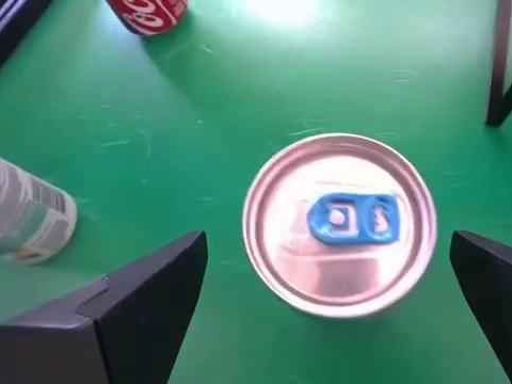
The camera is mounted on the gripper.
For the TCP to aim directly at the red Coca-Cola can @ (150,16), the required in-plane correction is 14.8 centimetres to the left and 9.5 centimetres up.
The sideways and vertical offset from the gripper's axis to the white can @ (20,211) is 18.5 centimetres to the left and 2.9 centimetres down.
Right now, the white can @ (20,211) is 21.1 centimetres from the gripper tips.
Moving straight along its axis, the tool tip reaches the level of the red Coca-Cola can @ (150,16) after 24.6 centimetres.
